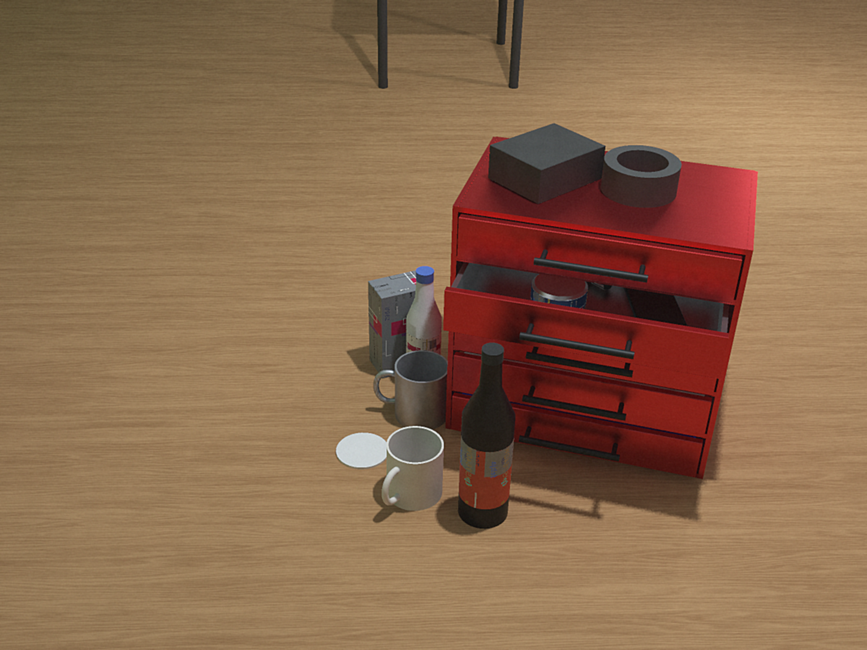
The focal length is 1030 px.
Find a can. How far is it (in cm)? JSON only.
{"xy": [559, 291], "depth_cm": 153.9}
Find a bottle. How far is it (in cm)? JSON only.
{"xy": [486, 446], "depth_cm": 144.3}
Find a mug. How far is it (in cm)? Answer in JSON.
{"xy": [417, 395], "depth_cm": 167.5}
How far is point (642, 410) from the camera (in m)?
1.578
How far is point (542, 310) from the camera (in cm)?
144.6
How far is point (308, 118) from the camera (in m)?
2.796
